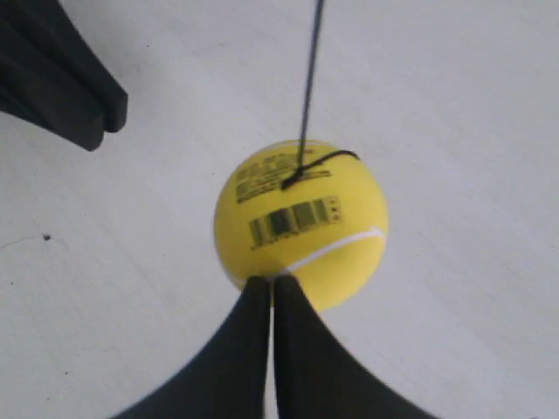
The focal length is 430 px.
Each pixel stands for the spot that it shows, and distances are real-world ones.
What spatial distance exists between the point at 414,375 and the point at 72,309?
0.166m

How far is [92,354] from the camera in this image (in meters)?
0.201

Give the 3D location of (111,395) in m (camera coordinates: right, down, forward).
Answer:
(-0.074, 0.090, 0.193)

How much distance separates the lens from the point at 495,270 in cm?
23.1

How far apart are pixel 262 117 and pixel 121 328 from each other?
5.99 inches

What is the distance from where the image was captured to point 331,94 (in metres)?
0.298

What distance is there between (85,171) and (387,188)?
0.180 meters

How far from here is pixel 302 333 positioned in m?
0.086

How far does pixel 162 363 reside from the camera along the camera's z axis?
200 mm

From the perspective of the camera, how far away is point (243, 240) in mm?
119

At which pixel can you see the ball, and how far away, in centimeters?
(301, 223), 11.5 centimeters

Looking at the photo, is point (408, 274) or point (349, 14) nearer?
point (408, 274)

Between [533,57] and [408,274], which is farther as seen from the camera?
[533,57]

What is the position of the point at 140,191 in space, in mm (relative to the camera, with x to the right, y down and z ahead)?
(-80, 0, 250)

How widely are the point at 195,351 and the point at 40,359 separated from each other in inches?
2.77

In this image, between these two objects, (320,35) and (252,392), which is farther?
(320,35)

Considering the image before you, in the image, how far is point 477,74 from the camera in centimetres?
31.4

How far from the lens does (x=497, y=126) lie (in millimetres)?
288
